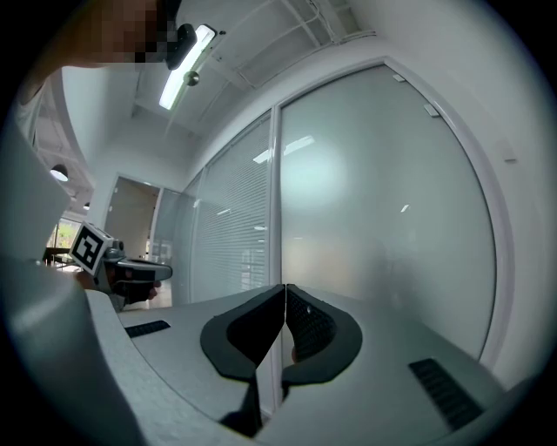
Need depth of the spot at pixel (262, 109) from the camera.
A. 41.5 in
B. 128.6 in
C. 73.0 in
A.
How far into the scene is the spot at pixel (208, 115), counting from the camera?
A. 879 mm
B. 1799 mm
B.
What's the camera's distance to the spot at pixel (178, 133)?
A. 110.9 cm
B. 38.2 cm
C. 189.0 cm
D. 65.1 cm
C.
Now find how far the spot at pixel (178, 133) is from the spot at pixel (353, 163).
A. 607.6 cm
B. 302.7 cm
B.
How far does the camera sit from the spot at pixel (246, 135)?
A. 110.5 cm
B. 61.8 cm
A.
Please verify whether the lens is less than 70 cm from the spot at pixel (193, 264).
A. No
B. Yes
A.
